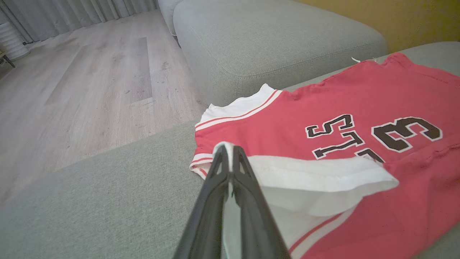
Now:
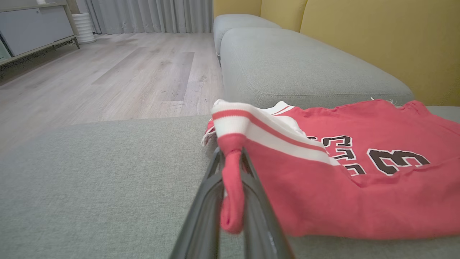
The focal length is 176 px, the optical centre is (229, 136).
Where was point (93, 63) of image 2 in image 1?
[37, 80]
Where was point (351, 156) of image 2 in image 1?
[358, 140]
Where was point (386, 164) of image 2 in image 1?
[394, 139]
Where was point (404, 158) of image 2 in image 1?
[407, 126]
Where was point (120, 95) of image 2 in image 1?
[80, 109]
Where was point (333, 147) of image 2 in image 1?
[337, 132]
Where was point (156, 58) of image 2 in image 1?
[105, 55]
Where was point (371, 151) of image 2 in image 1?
[375, 130]
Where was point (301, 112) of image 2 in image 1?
[290, 96]
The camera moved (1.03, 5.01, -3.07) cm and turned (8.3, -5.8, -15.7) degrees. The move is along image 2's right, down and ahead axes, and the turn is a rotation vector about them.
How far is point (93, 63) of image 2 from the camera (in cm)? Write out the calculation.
In image 1: (37, 80)
Lens distortion: too large to triangulate
Depth by eye ≈ 166.9 cm
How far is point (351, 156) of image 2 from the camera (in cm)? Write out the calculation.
In image 1: (358, 140)
Lens distortion: small
Without the rotation = (358, 140) rotated by (-8.3, 5.8, 15.7) degrees = (382, 209)
Shift in y = 209 − 156 = 53 px
Pixels from centre = 209 − 136 = 73 px
Depth = (focal length × move down − pixels from centre × move ahead) / shift = (176 × 5.01 − 73 × (-3.07)) / 53 = (881.76 − (-224.11)) / 53 = 1105.87 / 53 = 20.9 cm
